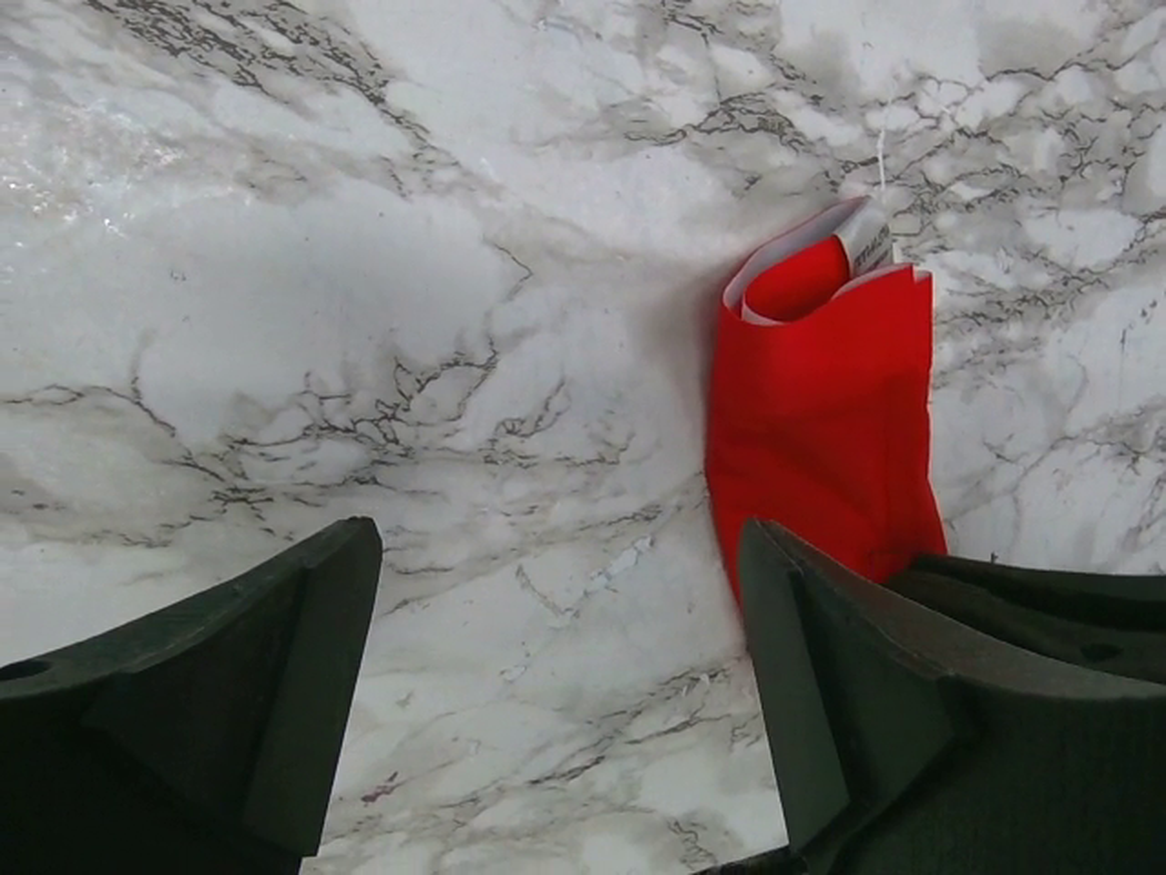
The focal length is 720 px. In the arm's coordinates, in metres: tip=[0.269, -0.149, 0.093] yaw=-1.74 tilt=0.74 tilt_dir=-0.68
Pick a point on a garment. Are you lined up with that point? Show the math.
Garment: at (820, 420)
Spot straight below the gripper: (460, 451)
Error right in the picture ≈ 0.116 m
Error up in the picture ≈ 0.005 m
Picture right, in the arm's axes = (cos(yaw), sin(yaw)) = (cos(-1.74), sin(-1.74)) = (-0.168, -0.986)
Picture up, in the arm's axes = (-sin(yaw), cos(yaw)) = (0.986, -0.168)
Move = error right × picture right + error up × picture up = 0.116 × (-0.168, -0.986) + 0.005 × (0.986, -0.168) = (-0.015, -0.115) m
Target = tip + move = (0.269, -0.149) + (-0.015, -0.115) = (0.254, -0.264) m
Length of the move = √((-0.015)² + (-0.115)²) = 0.116 m
Lined up (within 0.02 m)? 0.116 ≥ 0.02, so no
